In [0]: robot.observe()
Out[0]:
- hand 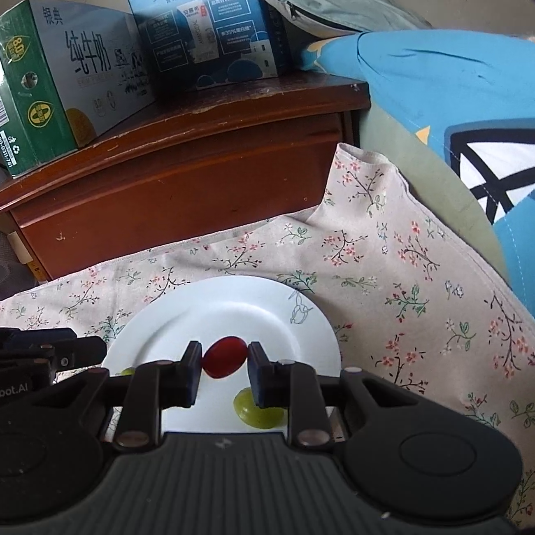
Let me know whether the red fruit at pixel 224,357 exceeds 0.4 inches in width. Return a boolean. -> True
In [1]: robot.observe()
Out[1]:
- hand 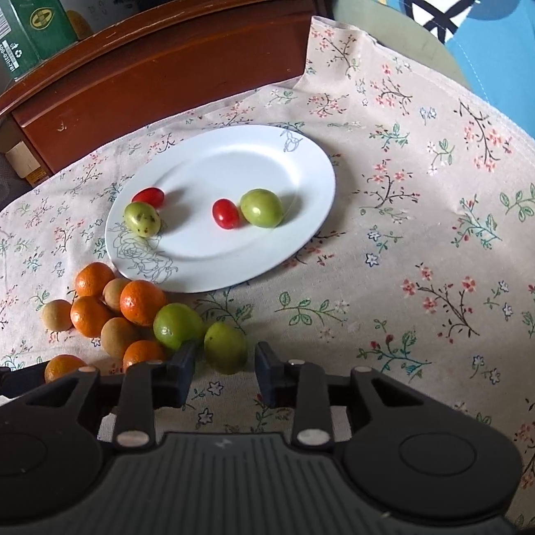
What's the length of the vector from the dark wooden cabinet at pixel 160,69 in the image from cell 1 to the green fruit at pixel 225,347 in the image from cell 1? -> Approximately 13.7 inches.
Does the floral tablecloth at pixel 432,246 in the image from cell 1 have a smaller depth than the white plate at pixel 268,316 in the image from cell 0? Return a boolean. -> True
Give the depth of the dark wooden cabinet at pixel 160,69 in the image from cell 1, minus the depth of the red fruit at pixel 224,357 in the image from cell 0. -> 7.0 inches.
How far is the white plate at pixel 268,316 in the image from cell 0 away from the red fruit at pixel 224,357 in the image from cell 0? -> Approximately 5.5 inches.
